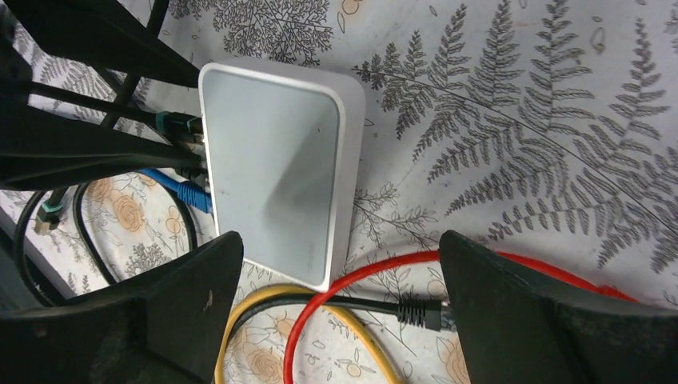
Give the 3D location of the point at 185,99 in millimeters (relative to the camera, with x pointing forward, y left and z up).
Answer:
(207, 94, 58)

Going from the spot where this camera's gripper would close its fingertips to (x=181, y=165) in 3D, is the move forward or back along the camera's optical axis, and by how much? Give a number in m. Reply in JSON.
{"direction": "forward", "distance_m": 0.027}

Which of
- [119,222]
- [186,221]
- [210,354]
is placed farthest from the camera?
[119,222]

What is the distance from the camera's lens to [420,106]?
15.9cm

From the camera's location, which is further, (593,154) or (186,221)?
(186,221)

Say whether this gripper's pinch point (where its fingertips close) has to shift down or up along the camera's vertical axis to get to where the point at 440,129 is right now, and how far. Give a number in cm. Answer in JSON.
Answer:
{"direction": "up", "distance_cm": 4.9}

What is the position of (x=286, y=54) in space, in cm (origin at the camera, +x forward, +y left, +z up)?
(17.8, 2.9, 7.3)

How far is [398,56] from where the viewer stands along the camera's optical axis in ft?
0.518

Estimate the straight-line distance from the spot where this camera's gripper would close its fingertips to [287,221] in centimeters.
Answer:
2.8

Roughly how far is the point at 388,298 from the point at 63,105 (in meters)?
0.262

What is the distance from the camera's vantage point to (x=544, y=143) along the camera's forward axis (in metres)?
0.145

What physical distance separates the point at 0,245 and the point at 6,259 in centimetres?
1.5

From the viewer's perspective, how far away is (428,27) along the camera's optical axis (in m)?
0.151

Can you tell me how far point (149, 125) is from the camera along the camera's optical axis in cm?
19.7

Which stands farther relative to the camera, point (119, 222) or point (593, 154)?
point (119, 222)

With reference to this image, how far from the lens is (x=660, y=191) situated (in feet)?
0.440

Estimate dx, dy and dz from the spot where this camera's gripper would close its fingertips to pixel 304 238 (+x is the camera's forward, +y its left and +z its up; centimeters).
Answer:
(1.2, 1.7, -0.1)

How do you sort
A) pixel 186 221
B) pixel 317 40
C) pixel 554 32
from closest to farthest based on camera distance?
pixel 554 32
pixel 317 40
pixel 186 221

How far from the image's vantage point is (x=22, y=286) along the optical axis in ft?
1.057

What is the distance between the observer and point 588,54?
13.3 cm

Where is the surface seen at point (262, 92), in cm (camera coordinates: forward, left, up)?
(13.6, 3.1, 4.1)

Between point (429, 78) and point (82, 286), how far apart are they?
31.9 centimetres

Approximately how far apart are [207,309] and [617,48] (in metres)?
0.175

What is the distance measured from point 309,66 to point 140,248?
0.185m

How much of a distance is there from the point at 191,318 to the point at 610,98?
0.169m

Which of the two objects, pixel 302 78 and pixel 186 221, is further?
pixel 186 221

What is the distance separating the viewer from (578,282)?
0.479 ft
